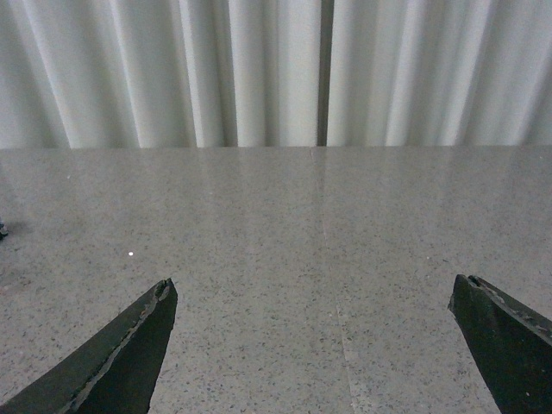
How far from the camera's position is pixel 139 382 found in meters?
0.079

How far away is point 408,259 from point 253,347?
7.84 inches

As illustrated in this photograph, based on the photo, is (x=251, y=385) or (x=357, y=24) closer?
(x=251, y=385)

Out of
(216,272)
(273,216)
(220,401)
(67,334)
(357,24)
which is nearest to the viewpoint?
(220,401)

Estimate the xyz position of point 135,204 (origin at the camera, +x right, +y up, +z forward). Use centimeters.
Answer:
(-19.9, 0.9, 48.5)

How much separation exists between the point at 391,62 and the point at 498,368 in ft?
2.136

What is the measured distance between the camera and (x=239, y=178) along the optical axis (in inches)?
22.08

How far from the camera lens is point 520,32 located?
60.5 cm

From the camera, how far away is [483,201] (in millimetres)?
487

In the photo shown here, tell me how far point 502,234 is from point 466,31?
396mm

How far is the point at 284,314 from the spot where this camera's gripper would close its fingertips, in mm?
219

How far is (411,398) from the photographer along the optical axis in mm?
239

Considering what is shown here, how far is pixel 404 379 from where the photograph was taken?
0.251 m

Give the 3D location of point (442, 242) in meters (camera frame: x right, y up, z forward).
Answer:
(0.194, -0.037, 0.401)

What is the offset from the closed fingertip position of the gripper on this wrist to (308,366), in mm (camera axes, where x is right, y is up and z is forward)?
(17, -97, 161)

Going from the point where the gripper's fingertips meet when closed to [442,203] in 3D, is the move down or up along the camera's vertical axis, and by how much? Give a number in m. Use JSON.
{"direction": "up", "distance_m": 0.034}

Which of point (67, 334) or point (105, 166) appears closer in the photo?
point (67, 334)

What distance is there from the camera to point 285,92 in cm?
66.8

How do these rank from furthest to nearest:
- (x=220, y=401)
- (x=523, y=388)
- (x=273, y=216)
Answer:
(x=273, y=216), (x=220, y=401), (x=523, y=388)

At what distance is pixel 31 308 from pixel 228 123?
49.9cm

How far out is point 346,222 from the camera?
0.441 m

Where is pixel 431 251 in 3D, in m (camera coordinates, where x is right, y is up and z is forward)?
(0.176, -0.046, 0.388)

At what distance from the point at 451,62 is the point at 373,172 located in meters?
0.277

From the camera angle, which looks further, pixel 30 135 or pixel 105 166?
pixel 30 135

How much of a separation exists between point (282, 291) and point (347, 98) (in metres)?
0.452

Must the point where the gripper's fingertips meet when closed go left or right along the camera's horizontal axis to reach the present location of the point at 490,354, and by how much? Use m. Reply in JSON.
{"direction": "right", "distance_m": 0.046}

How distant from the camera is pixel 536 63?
62.1 cm
